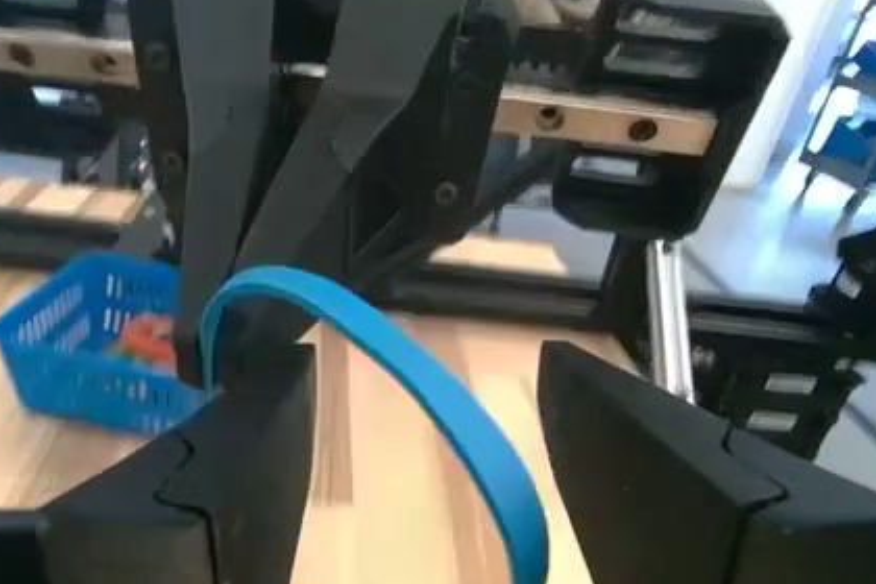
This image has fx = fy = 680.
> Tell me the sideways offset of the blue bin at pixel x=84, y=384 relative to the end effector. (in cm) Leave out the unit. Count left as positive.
16.8
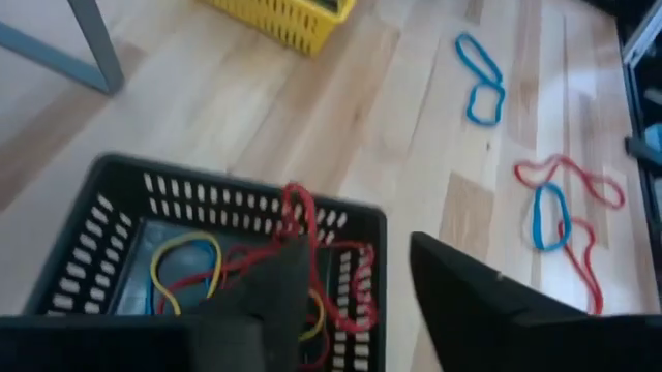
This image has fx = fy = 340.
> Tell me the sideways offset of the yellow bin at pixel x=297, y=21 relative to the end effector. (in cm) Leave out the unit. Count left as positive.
4.0
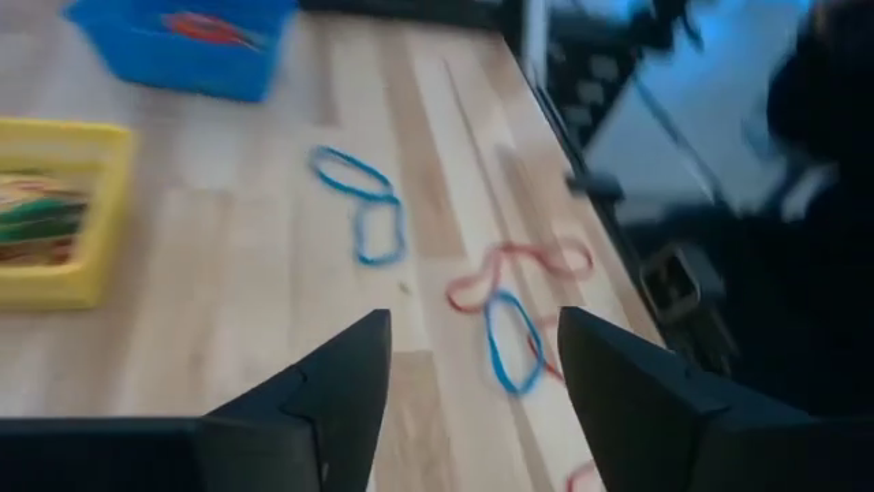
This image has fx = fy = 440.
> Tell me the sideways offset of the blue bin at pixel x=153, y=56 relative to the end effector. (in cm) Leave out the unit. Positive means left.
24.8
